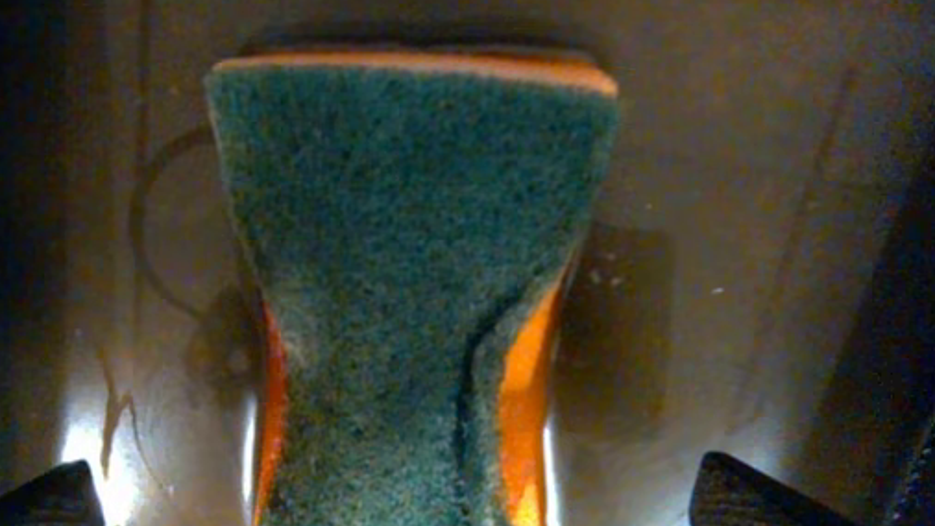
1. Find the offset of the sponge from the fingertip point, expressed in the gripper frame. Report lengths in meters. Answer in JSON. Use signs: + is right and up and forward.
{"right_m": 0.002, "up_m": 0.052, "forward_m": 0.003}
